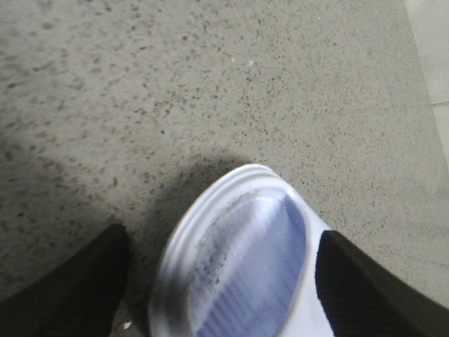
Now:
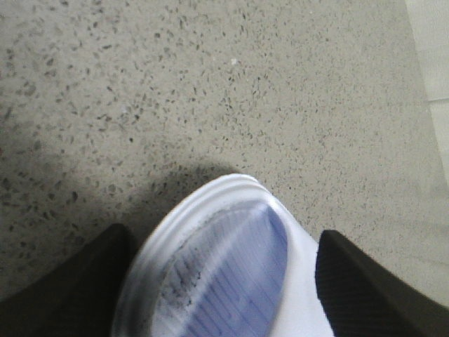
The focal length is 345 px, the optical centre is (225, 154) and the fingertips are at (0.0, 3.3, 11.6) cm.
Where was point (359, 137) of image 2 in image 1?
[366, 136]
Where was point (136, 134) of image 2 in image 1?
[167, 127]
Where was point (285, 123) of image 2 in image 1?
[298, 121]
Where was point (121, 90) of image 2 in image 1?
[154, 87]
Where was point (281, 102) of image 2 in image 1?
[294, 101]
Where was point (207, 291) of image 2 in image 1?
[232, 274]
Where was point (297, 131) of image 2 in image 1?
[309, 129]
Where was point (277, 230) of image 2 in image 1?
[294, 220]
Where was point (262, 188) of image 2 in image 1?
[278, 177]
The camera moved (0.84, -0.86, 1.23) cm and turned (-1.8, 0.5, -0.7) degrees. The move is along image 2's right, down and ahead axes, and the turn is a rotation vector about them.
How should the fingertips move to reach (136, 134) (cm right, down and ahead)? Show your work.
Same point in image 1: (167, 127)
Lens distortion: small
Without the rotation = (167, 127) rotated by (1.8, -0.5, 0.7) degrees = (164, 115)
Disparity in x = 164 - 136 = 28 px
Pixels from centre = 164 - 225 = -61 px
Depth = (focal length * move right - pixels from centre * move ahead) / disparity = (345 * 0.84 - (-61) * 1.23) / 28 = (289.8 - (-75.03)) / 28 = 364.83 / 28 = 13.0 cm
Right of the camera = (x - centre x) * depth / focal length = (136 - 225) * 13.0 / 345 = -3.4 cm
Down from the camera = (y - centre y) * depth / focal length = (134 - 154) * 13.0 / 345 = -0.8 cm
From the fingertips = (right, down, depth) - fingertips = (-3.4, -0.8, 13.0) - (0.0, 3.3, 11.6) = (-3.4, -4.1, 1.4) cm
If I closed now, would that point be between the fingertips? no
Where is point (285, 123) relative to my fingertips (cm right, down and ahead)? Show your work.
Same point in image 1: (298, 121)
Lens distortion: small
Without the rotation = (298, 121) rotated by (1.8, -0.5, 0.7) degrees = (296, 111)
Disparity in y = 111 - 123 = -12 px
Pixels from centre = 111 - 154 = -43 px
Depth = (focal length * move down - pixels from centre * move ahead) / disparity = (345 * (-0.86) - (-43) * 1.23) / (-12) = (-296.7 - (-52.89)) / (-12) = -243.81 / (-12) = 20.3 cm
Right of the camera = (x - centre x) * depth / focal length = (285 - 225) * 20.3 / 345 = 3.5 cm
Down from the camera = (y - centre y) * depth / focal length = (123 - 154) * 20.3 / 345 = -1.8 cm
From the fingertips = (right, down, depth) - fingertips = (3.5, -1.8, 20.3) - (0.0, 3.3, 11.6) = (3.5, -5.1, 8.7) cm
If I closed now, would that point be between the fingertips? no
